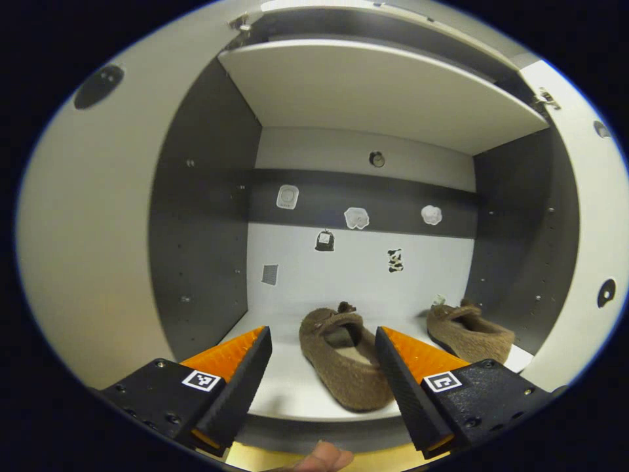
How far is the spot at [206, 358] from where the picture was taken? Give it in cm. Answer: About 8.5 centimetres
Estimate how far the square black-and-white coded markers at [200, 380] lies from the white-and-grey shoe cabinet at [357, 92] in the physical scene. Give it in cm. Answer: About 38.1 centimetres
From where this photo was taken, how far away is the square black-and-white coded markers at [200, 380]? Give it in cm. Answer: About 5.8 centimetres
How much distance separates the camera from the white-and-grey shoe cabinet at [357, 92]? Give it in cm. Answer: About 24.1 centimetres
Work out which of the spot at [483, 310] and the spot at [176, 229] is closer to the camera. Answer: The spot at [176, 229]
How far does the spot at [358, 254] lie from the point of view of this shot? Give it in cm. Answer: About 38.9 centimetres
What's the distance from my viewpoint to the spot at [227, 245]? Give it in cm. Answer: About 30.6 centimetres
